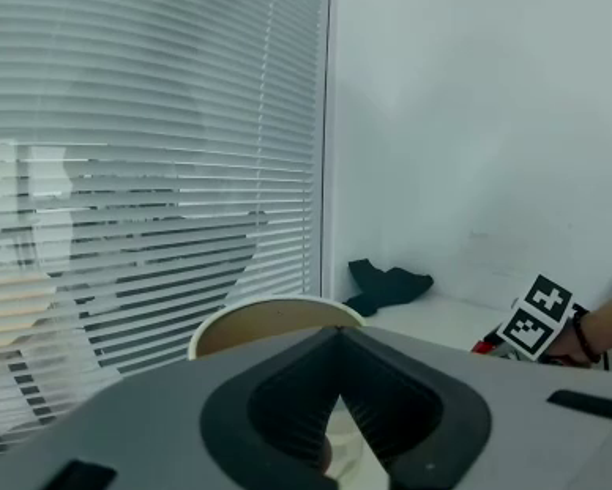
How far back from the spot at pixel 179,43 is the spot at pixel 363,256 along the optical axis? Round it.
Around 43 cm
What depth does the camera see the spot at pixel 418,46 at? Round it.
Around 54 cm
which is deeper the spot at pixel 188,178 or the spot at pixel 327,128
The spot at pixel 327,128
